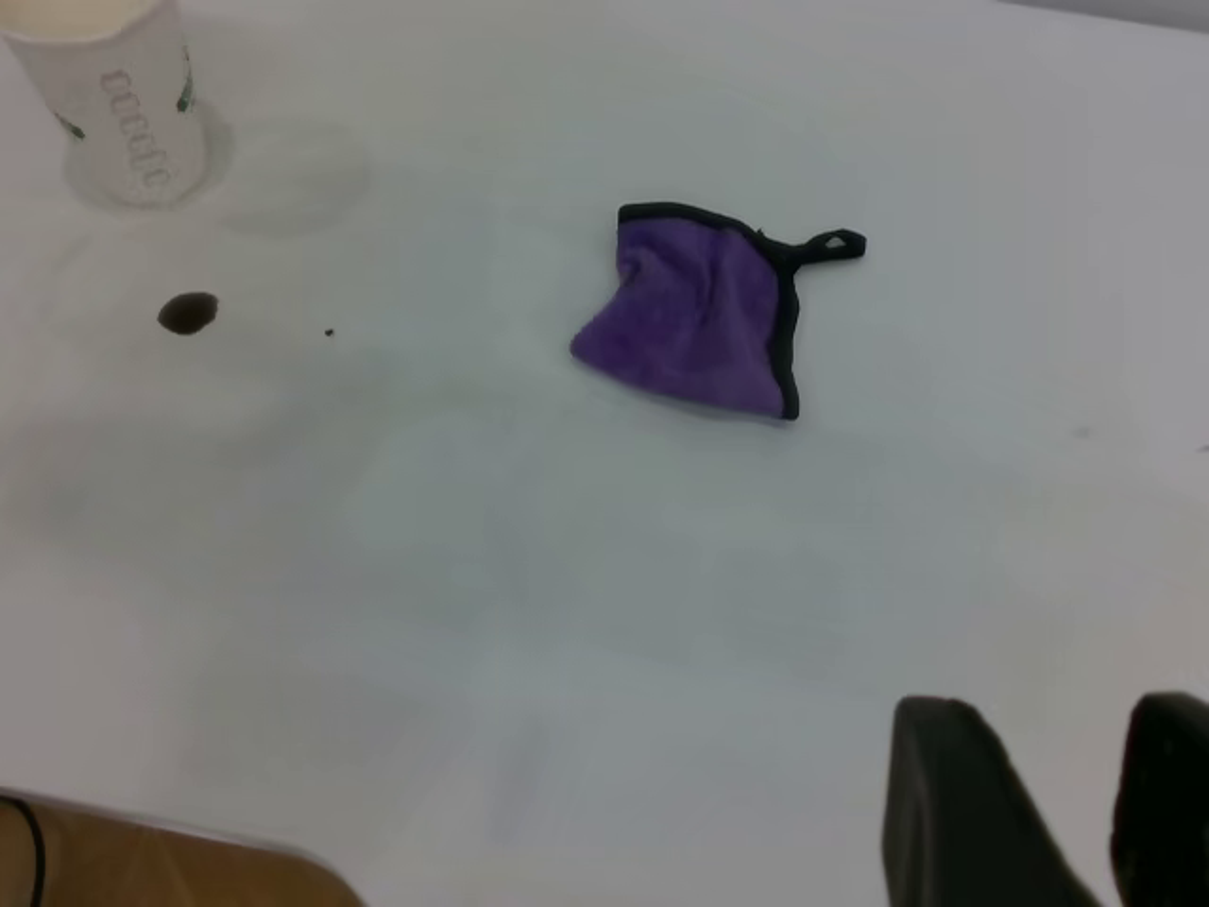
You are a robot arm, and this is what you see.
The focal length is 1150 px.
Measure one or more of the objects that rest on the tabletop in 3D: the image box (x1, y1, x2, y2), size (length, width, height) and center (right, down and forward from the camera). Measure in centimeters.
- purple cloth: [570, 202, 865, 419]; [12.8, 11.5, 2.2]; [5.7, -8.1, 57.6] cm

